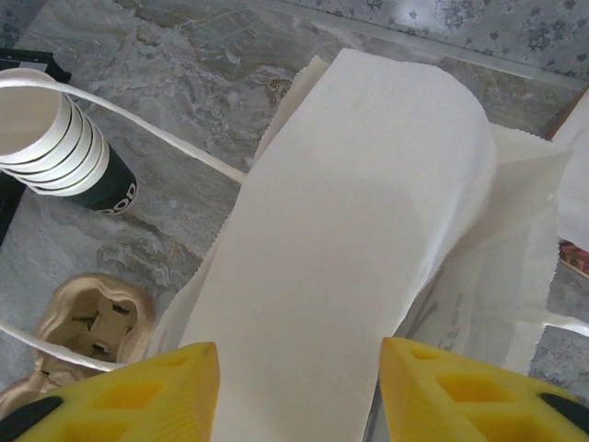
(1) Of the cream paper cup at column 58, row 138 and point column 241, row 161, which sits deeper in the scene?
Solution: point column 241, row 161
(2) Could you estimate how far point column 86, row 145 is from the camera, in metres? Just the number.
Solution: 0.337
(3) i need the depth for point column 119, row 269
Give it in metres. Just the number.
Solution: 0.436
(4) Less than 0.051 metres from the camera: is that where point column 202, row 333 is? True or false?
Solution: False
